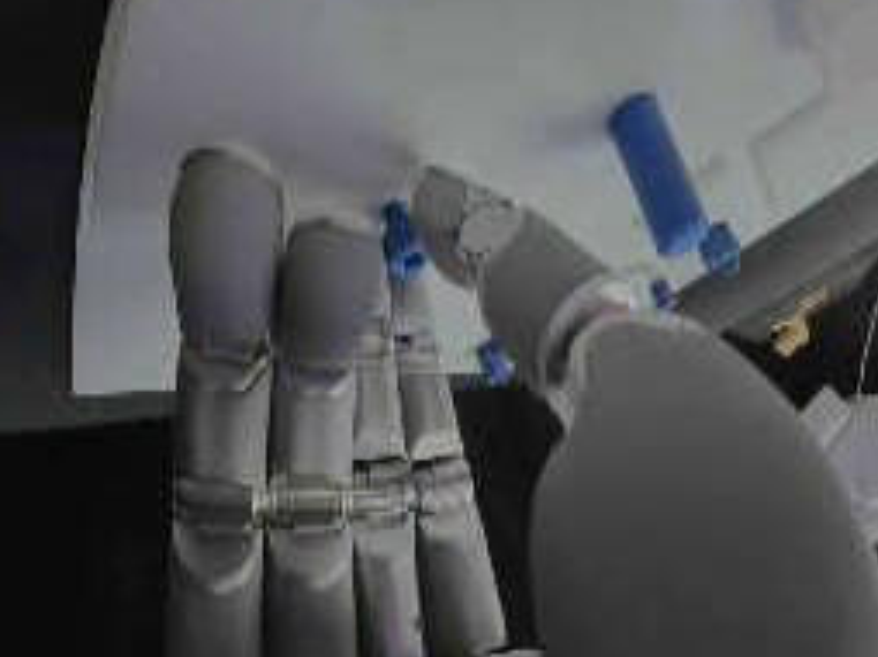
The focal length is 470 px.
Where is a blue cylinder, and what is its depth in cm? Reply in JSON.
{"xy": [641, 133], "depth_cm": 11.9}
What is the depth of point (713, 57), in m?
0.129
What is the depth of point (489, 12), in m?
0.093
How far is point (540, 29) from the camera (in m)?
0.102
